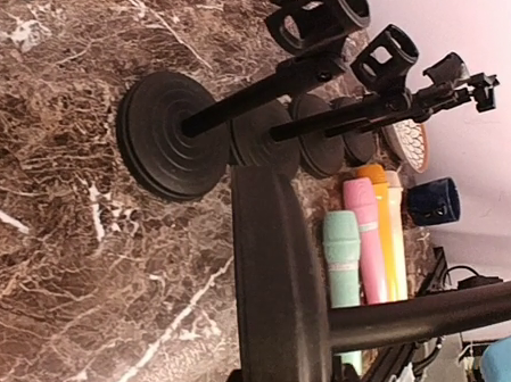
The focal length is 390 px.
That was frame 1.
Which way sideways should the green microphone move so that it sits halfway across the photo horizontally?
Left.
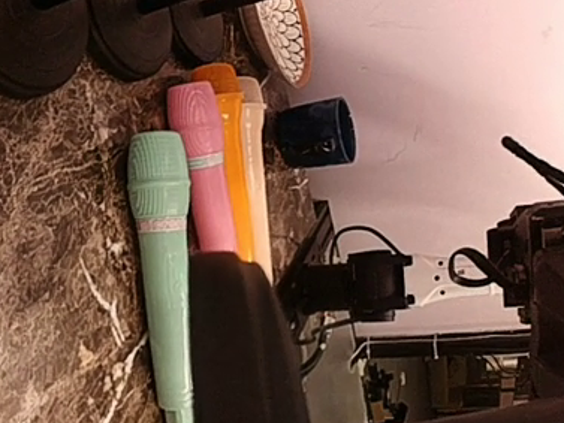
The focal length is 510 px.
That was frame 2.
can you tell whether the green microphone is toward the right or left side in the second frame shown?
Left.
